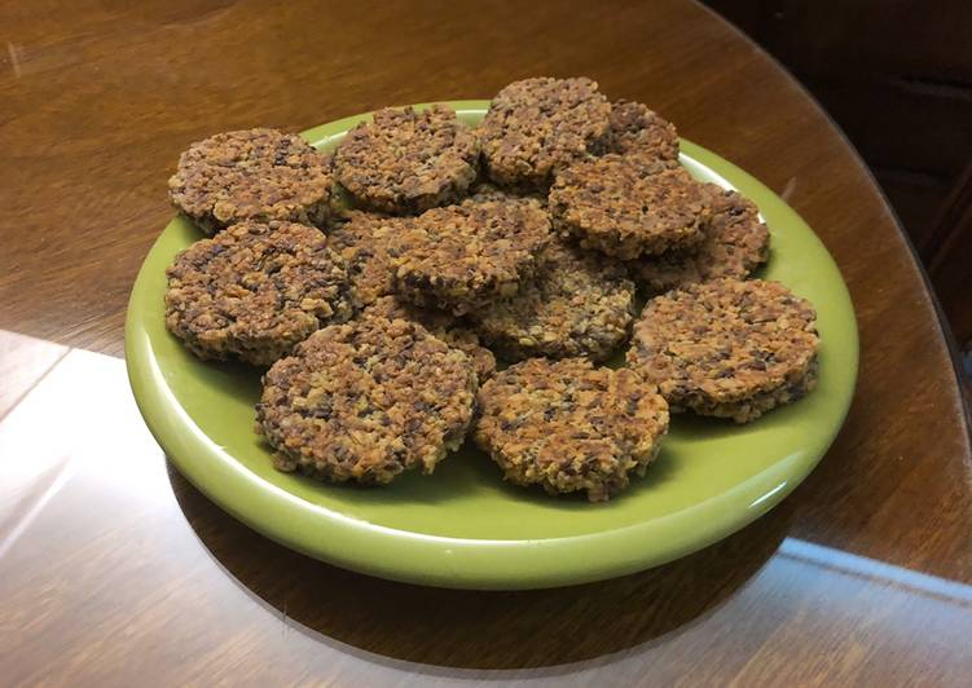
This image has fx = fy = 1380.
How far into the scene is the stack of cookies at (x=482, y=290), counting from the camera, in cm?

about 47.4 cm

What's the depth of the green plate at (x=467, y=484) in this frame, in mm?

about 447 mm

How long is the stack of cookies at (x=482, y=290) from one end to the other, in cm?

about 22.6 cm

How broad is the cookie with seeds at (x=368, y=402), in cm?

about 6.9 cm

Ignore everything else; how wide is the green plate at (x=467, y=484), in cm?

about 20.6 cm

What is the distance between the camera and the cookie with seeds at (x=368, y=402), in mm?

about 437 mm

